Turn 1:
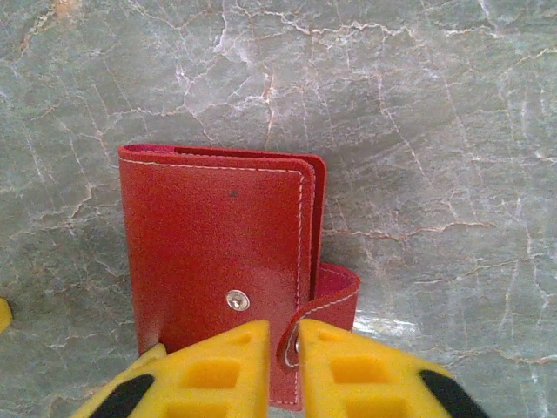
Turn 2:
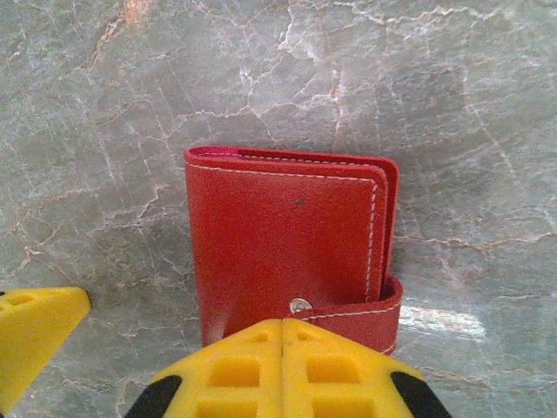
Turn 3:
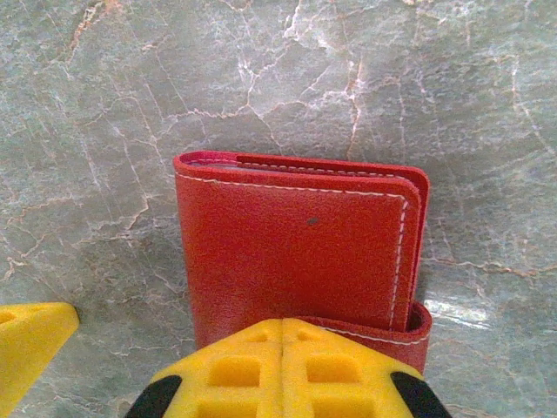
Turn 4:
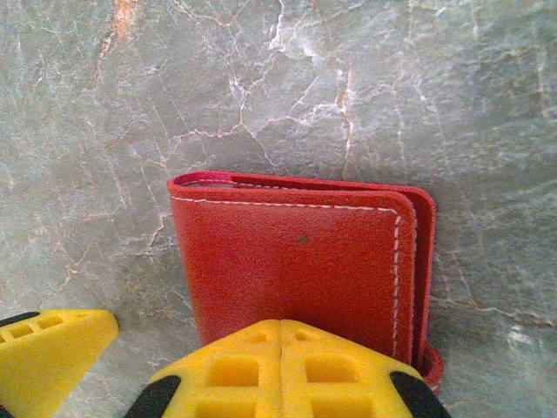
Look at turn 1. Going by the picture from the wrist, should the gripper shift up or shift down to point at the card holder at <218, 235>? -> Up.
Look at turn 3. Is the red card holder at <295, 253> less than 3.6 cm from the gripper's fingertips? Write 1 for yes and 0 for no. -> 1
